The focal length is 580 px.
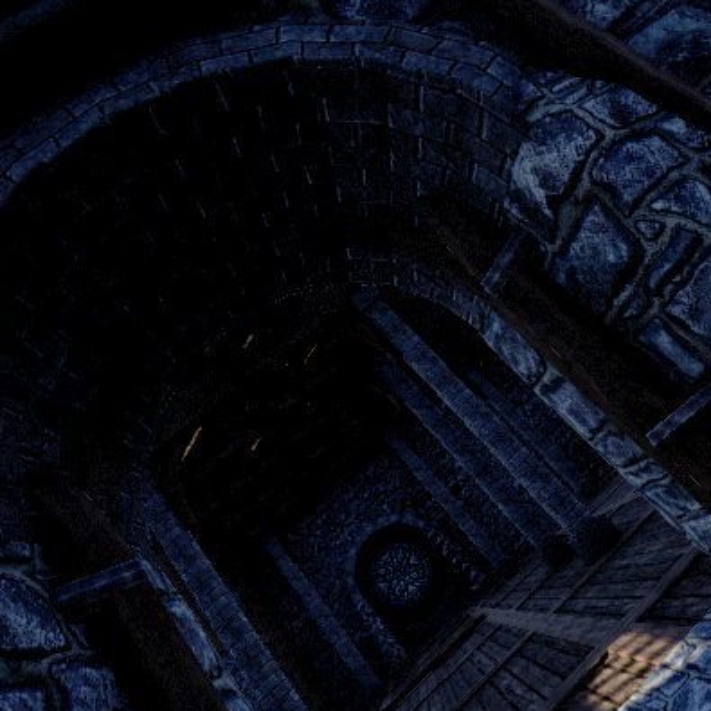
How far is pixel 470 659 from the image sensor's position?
9422 millimetres

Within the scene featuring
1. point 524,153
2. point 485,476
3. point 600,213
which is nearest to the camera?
point 600,213

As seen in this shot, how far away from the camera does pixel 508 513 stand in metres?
10.6

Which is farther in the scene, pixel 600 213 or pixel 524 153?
pixel 524 153

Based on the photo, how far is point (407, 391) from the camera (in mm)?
11669

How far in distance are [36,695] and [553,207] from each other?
2.79 meters

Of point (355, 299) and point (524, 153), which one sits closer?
point (524, 153)

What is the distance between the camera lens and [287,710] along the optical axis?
7.59m

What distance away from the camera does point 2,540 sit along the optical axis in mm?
2461

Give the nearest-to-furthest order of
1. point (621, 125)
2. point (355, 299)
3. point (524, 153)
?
1. point (621, 125)
2. point (524, 153)
3. point (355, 299)

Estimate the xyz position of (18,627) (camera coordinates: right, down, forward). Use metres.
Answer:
(-1.21, 0.98, 2.16)

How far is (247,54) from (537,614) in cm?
774

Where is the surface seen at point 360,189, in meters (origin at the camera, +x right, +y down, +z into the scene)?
(0.05, -1.03, 3.55)

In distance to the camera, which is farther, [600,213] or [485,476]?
[485,476]

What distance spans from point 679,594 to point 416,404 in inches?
292

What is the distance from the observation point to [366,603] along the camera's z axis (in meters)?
18.3

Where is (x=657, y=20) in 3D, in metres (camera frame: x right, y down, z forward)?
(1.48, -1.64, 2.72)

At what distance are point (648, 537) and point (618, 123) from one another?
19.1ft

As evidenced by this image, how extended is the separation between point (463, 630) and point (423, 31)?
13919 millimetres

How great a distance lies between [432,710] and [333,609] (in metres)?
10.8

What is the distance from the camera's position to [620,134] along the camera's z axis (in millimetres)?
2221

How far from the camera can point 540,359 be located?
12.5 ft

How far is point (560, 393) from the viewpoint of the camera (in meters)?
3.89
